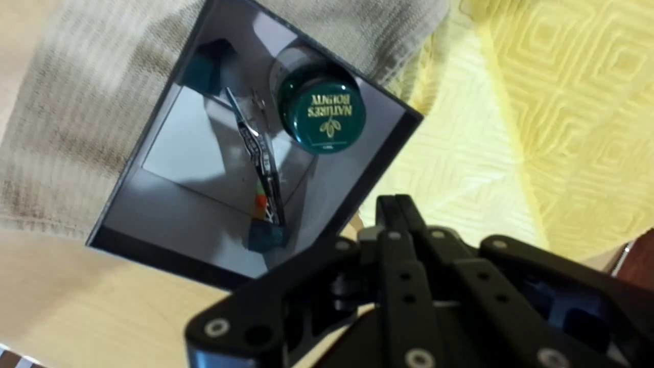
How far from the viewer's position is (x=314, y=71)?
19.6cm

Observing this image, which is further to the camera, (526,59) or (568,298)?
(526,59)

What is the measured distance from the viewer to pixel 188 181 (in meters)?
0.304

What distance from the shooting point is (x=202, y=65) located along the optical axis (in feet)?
0.833

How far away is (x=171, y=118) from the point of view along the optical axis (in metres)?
0.279

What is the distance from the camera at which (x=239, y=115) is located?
0.241 meters

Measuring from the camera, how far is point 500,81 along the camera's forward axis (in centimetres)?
32.1

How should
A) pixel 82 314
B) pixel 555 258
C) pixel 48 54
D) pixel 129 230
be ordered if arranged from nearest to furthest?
pixel 555 258 < pixel 129 230 < pixel 48 54 < pixel 82 314

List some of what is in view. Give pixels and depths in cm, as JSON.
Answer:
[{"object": "bottle", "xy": [324, 110], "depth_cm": 18.8}, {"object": "packet", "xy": [261, 159], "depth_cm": 24.5}]

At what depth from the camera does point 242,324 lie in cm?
8.7

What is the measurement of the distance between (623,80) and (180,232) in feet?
1.305

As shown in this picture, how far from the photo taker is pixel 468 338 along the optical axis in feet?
0.282

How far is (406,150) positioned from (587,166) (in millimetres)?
203

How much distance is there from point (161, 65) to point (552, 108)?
33.2cm

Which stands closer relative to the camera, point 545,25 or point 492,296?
point 492,296

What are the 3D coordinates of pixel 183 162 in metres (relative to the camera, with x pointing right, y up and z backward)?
(-0.116, 0.018, -0.297)

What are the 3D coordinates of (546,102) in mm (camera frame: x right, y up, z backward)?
(198, 75, -342)

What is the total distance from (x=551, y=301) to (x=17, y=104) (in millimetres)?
328
